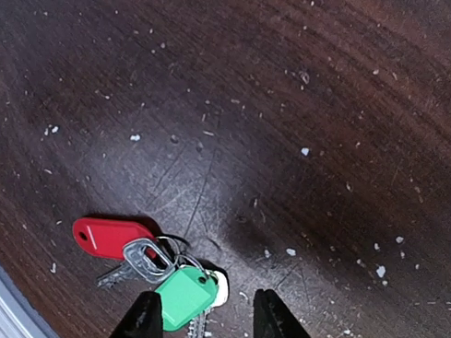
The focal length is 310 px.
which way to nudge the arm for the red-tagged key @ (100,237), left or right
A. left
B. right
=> A. left
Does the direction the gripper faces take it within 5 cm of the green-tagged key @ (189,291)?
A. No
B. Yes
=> B. Yes
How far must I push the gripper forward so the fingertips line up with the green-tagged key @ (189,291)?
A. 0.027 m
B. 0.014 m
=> A. 0.027 m
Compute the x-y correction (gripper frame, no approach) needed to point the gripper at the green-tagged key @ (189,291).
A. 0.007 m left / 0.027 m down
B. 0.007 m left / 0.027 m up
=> A. 0.007 m left / 0.027 m down
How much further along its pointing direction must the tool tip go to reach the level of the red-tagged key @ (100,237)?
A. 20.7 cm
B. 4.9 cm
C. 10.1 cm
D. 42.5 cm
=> B. 4.9 cm
